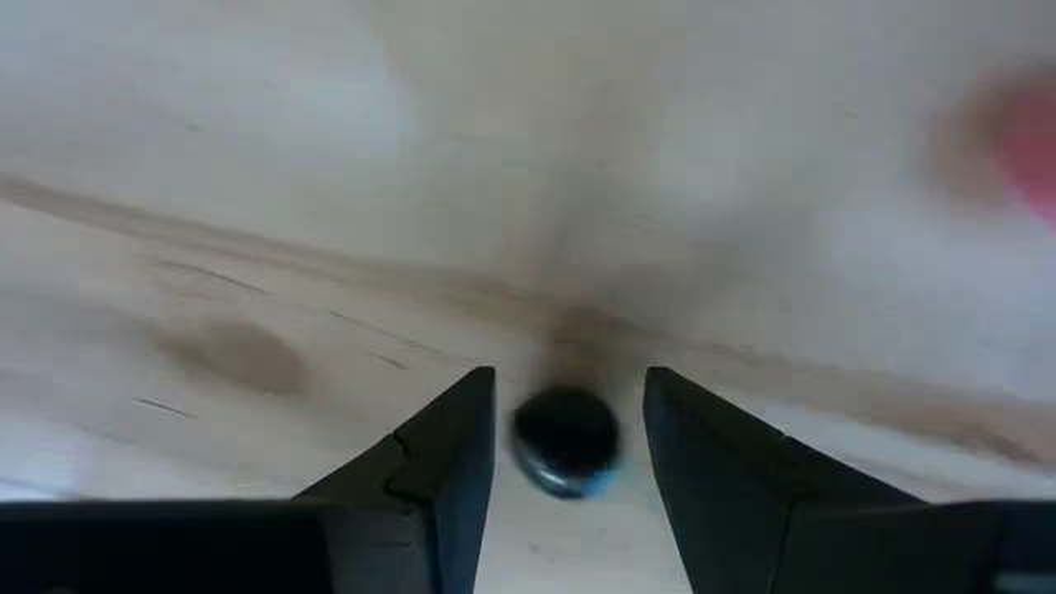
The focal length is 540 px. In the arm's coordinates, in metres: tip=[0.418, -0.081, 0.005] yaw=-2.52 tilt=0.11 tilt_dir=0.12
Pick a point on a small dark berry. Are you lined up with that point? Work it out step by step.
Small dark berry: at (566, 438)
Where the gripper would land: (582, 366)
Error right in the image ≈ -0.003 m
Error up in the image ≈ -0.013 m
Image right, in the arm's axes = (cos(yaw), sin(yaw)) = (cos(-2.52), sin(-2.52)) = (-0.813, -0.582)
Image up, in the arm's axes = (-sin(yaw), cos(yaw)) = (0.582, -0.813)
Move = error right × image right + error up × image up = -0.003 × (-0.813, -0.582) + (-0.013) × (0.582, -0.813) = (-0.005, 0.012) m
Target = tip + move = (0.418, -0.081) + (-0.005, 0.012) = (0.413, -0.069) m
Distance to move = √((-0.005)² + 0.012²) = 0.013 m
Lined up (within 0.02 m)? 0.013 < 0.02, so yes
